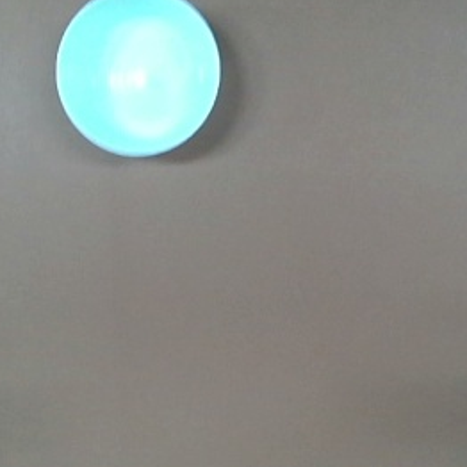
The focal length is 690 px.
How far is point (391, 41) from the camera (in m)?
0.521
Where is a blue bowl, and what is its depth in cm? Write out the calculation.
Pixel: (139, 57)
Edge pixels: (57, 70), (220, 70)
Apparent span = 220 − 57 = 163 px
Actual span ≈ 12.1 cm
Distance from the camera = focal length × actual span / apparent span = 690 × 12.1 / 163 = 51.2 cm
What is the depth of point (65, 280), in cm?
55.4
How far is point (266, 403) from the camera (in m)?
0.553
